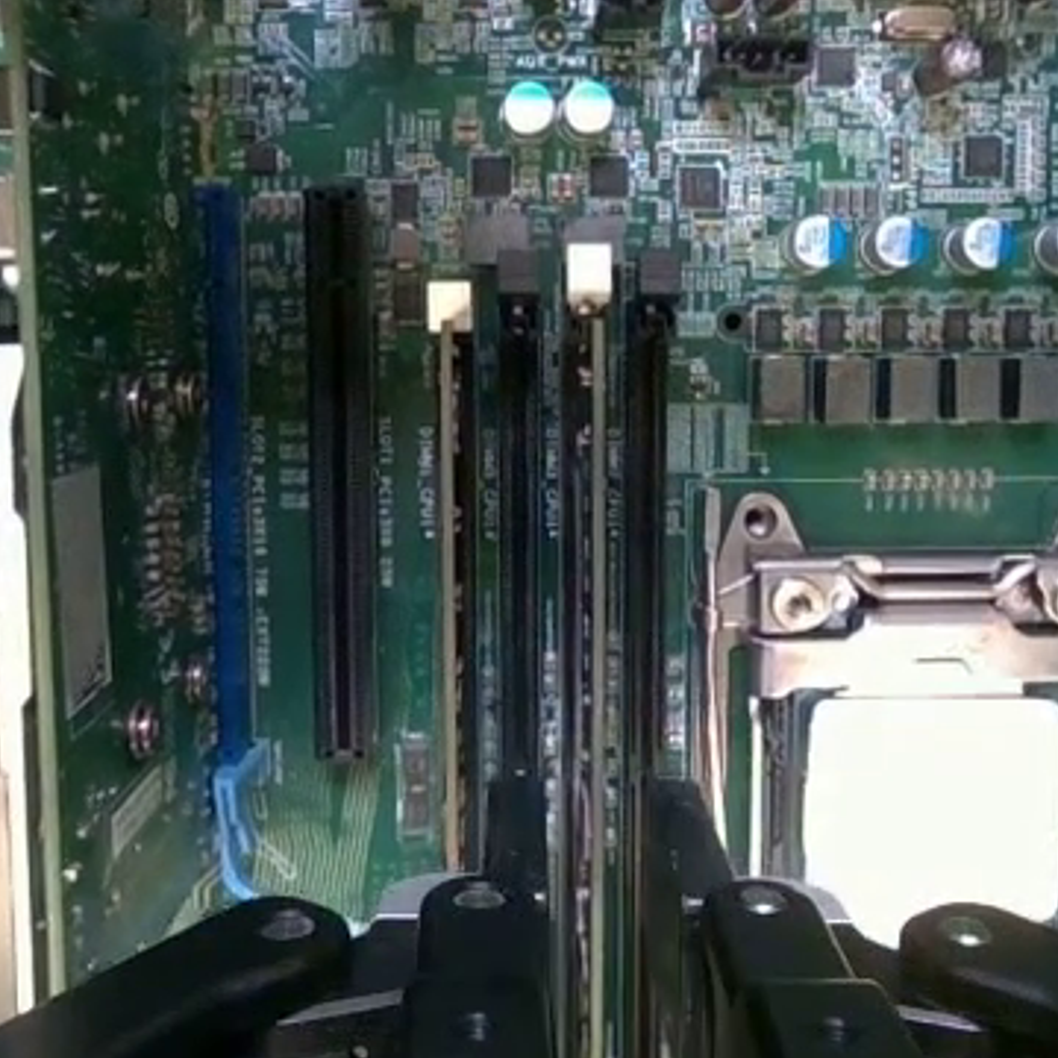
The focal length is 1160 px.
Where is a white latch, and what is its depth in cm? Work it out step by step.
Position in the image: (589, 280)
Edge pixels: (589, 242), (589, 315)
Apparent size = 315 - 242 = 73 px
Actual size ≈ 1.1 cm
Depth = focal length * actual size / apparent size = 1160 * 1.1 / 73 = 17.5 cm
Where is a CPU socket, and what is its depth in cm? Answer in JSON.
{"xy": [930, 753], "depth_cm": 18.6}
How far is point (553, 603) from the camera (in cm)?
18.8
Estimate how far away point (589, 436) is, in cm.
18.4
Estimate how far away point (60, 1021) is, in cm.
8.6
